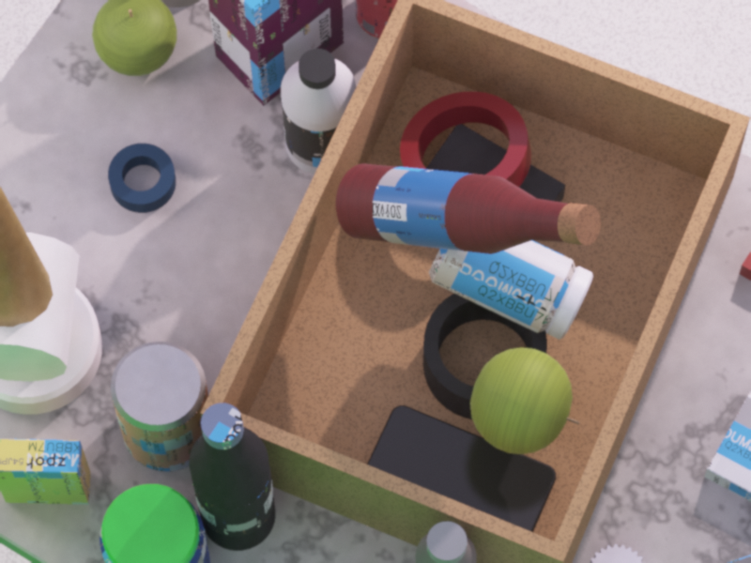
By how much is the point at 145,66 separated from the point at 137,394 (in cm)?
32.4

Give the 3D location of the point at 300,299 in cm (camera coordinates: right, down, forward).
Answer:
(-6.1, 1.5, 231.9)

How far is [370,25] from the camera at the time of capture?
94.23 inches

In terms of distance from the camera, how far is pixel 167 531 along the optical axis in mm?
2149

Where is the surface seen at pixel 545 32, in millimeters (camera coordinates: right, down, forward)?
(198, -290, 3281)

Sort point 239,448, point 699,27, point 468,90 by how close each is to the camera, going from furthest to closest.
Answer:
point 699,27 → point 468,90 → point 239,448

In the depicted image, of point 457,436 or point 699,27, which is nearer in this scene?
point 457,436

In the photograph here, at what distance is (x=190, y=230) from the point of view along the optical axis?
2350 millimetres

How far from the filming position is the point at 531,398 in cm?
215.9

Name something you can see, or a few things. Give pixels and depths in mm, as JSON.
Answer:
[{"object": "jar", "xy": [517, 284], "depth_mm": 2208}]

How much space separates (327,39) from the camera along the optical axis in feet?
7.807

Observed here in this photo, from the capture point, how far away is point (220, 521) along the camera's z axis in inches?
85.70

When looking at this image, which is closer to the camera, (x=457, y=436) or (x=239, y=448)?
(x=239, y=448)

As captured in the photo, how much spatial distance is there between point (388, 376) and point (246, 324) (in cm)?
16.0

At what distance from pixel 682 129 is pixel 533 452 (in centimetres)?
29.0

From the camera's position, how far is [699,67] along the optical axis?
10.706ft

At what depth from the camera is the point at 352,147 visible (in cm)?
228.0

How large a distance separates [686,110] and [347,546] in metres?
0.442
